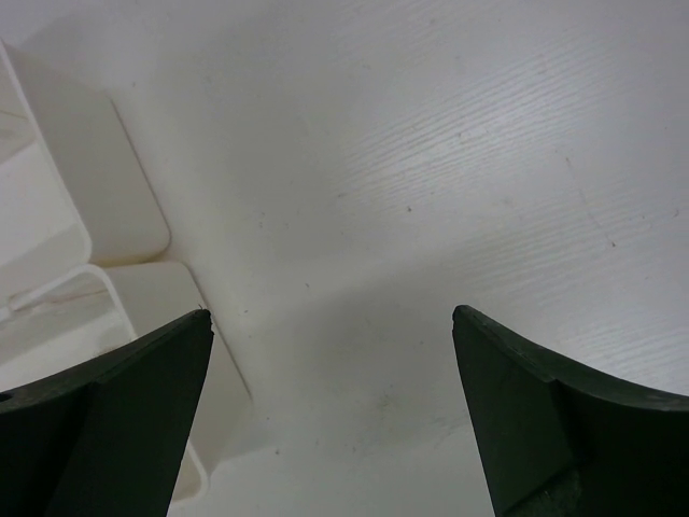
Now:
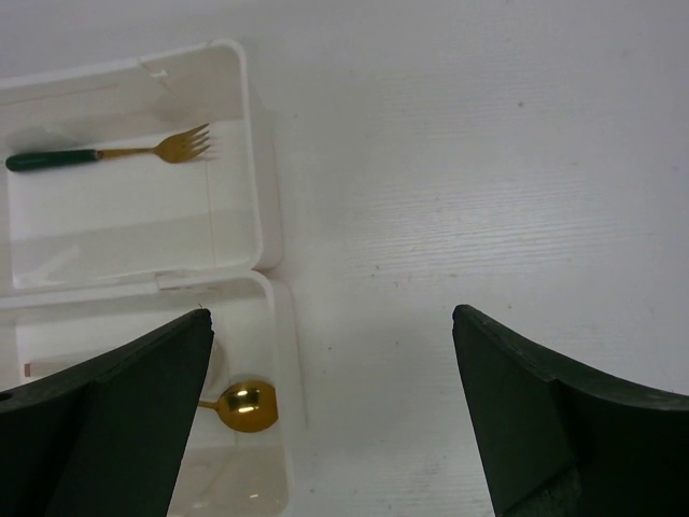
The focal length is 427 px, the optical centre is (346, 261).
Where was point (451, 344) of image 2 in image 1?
[361, 268]
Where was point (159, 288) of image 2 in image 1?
[12, 311]
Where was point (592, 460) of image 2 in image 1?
on the gripper
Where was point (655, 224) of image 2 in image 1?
[545, 57]
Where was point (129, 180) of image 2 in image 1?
[9, 209]
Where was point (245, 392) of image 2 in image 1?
hidden
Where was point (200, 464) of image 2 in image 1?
hidden
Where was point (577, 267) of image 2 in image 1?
[470, 139]
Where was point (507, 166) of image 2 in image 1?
[360, 52]
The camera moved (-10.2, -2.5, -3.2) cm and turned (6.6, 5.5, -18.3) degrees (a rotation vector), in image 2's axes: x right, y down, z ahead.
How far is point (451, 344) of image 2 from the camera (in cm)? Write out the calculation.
Match in image 1: (361, 268)
Lens distortion: small
With the camera's turn undone = (361, 268) rotated by (-6.6, -5.5, 18.3) degrees = (310, 315)
Shift in x = 310 − 451 = -141 px
Pixels from centre = 310 − 346 = -36 px
Depth = (focal length × move right − pixels from centre × move ahead) ÷ shift = (427 × (-10.2) − (-36) × (-3.2)) ÷ (-141) = (-4355.4 − 115.2) ÷ (-141) = -4470.6 ÷ (-141) = 31.7 cm
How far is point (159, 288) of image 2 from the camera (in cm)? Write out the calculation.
Match in image 1: (12, 311)
Lens distortion: small
With the camera's turn undone = (12, 311) rotated by (-6.6, -5.5, 18.3) degrees = (-68, 242)
Shift in x = -68 − 159 = -227 px
Pixels from centre = -68 − 346 = -414 px
Depth = (focal length × move right − pixels from centre × move ahead) ÷ shift = (427 × (-10.2) − (-414) × (-3.2)) ÷ (-227) = (-4355.4 − 1324.8) ÷ (-227) = -5680.2 ÷ (-227) = 25.0 cm
